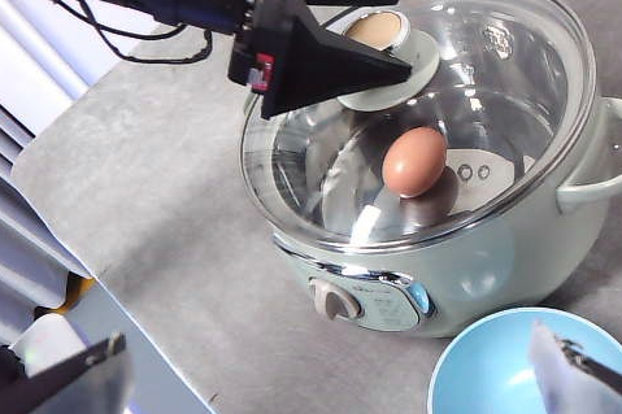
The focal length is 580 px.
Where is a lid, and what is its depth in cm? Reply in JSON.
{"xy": [507, 92], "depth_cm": 44.6}
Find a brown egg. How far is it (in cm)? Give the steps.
Pixel: (414, 160)
Edge pixels: (399, 193), (431, 128)
Size in pixels = √((431 - 399)² + (193 - 128)²) = 72 px
Real size ≈ 5.4 cm
Depth = focal length × real size / size in pixels = 580 × 5.4 / 72 = 43.5 cm
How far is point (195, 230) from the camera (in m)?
0.606
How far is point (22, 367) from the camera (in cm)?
58.2
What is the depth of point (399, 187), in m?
0.435
